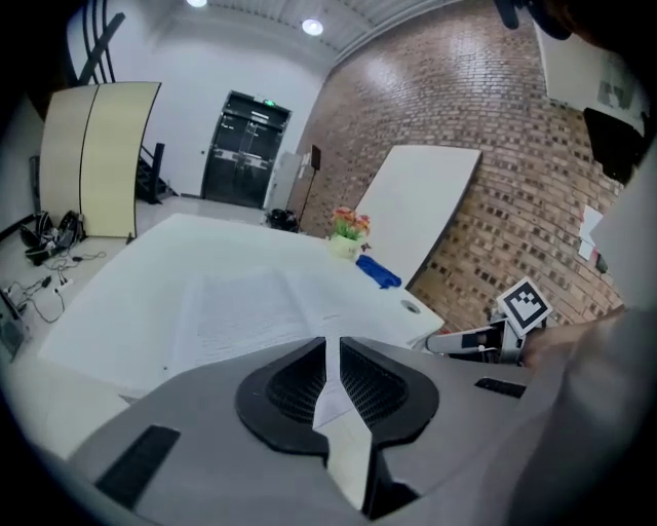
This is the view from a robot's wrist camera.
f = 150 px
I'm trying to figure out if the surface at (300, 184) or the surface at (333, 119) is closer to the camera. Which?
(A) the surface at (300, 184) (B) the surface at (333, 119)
B
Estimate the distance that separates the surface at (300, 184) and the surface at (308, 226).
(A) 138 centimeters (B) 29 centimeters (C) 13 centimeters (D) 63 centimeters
A
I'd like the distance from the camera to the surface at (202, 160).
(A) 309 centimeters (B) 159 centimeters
A
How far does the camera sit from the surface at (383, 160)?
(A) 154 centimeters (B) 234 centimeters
A
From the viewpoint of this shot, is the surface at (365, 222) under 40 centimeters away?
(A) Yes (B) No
B
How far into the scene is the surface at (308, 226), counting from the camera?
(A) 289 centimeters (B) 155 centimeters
A
